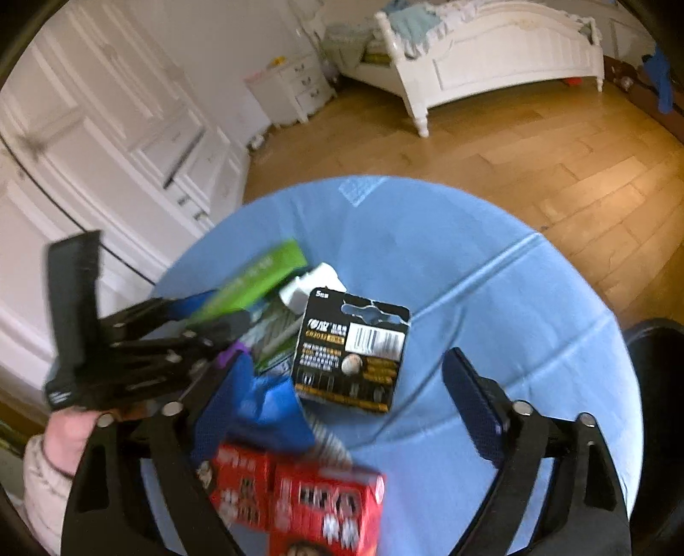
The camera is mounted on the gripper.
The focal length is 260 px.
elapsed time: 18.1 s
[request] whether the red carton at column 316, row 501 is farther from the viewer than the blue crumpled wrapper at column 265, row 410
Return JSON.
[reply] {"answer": false}
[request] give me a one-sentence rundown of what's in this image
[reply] A gripper camera looks down at a round blue-covered surface holding a black card package, red packets and other small items, with a hand holding a black device at the left and a white bed on a wood floor behind.
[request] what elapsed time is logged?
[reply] The logged elapsed time is 18.1 s.
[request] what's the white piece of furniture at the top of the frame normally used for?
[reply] It's a bed, used for sleeping.
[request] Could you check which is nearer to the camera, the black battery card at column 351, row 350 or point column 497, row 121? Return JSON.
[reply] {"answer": "black battery card at column 351, row 350"}
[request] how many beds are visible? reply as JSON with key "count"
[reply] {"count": 1}
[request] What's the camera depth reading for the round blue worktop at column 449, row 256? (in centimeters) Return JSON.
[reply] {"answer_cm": 16.3}
